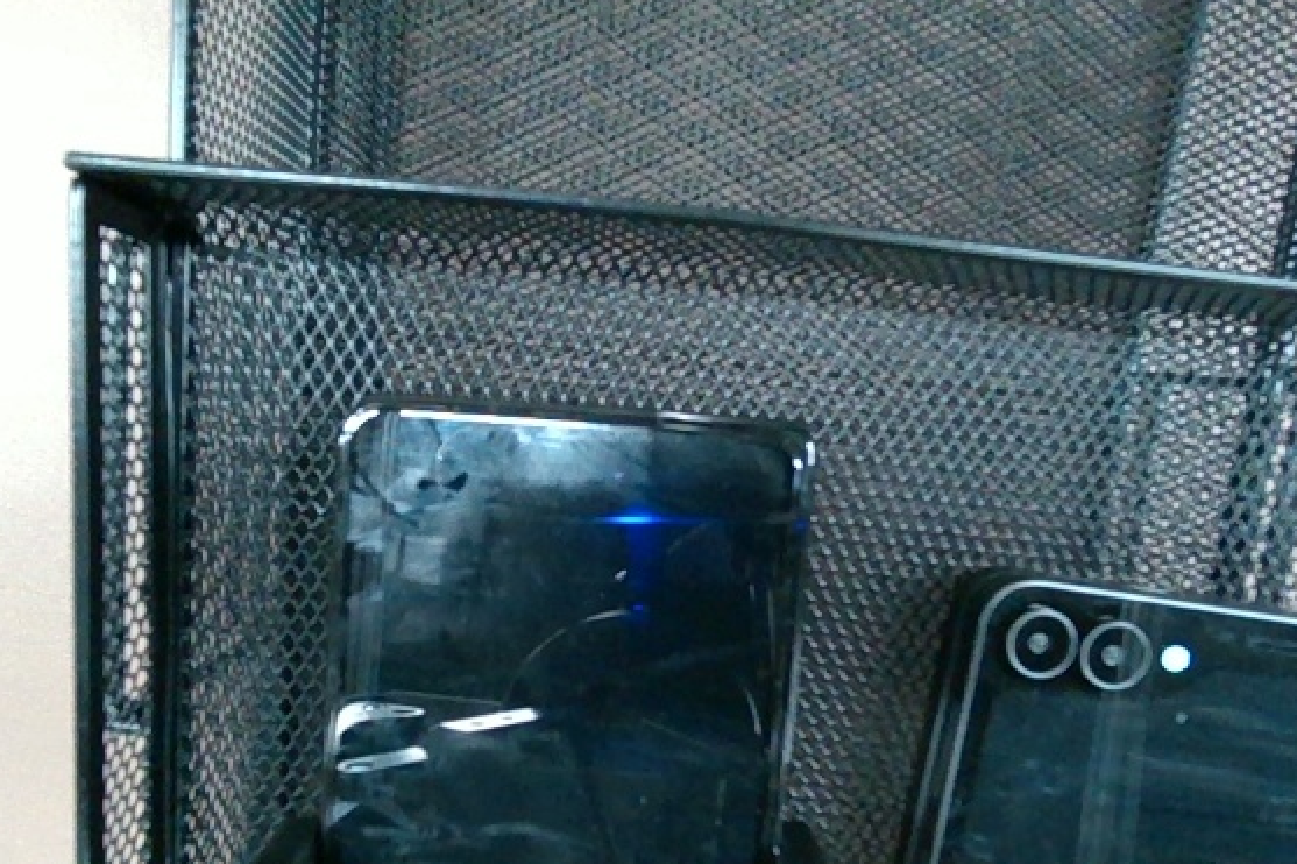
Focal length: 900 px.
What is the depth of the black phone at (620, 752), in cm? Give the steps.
Physical span ≈ 6.7 cm
Edge pixels: (328, 738), (782, 761)
Span in the image = √((782 - 328)² + (761 - 738)²) = 455 px
Distance = focal length · physical span / span in the image = 900 · 6.7 / 455 = 13.3 cm
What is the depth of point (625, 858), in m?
0.134
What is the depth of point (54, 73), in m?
0.265
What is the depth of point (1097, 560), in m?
0.273
